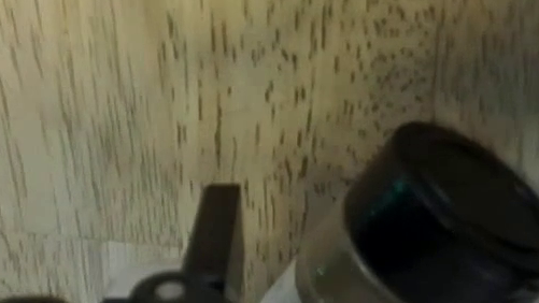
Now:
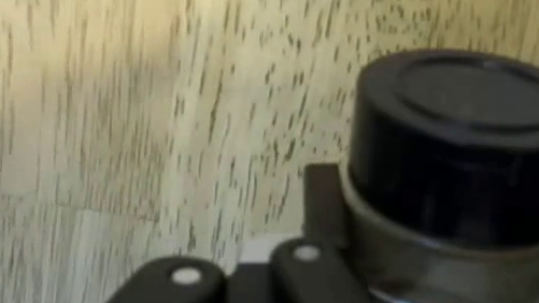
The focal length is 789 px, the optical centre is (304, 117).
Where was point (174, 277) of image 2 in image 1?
on the gripper
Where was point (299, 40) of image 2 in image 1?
[294, 54]
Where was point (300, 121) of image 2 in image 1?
[309, 138]
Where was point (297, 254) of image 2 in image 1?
on the gripper
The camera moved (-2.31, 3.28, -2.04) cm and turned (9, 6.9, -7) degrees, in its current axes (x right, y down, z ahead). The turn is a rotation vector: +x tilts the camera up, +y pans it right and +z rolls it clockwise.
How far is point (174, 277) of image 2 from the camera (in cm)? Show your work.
Match in image 1: it moves with the camera, so can't triangulate
Estimated depth ≈ 11.6 cm
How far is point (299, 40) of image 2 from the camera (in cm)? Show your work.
Match in image 1: (294, 54)
Lens distortion: small
Corrected for the turn = (294, 54) rotated by (-9, -6.9, 7) degrees = (199, 171)
Disparity in y = 171 - 40 = 131 px
Pixels from centre = 171 - 117 = 54 px
Depth = (focal length · move down - pixels from centre · move ahead) / disparity = (789 · 3.28 - 54 · (-2.04)) / 131 = (2587.92 - (-110.16)) / 131 = 2698.08 / 131 = 20.6 cm
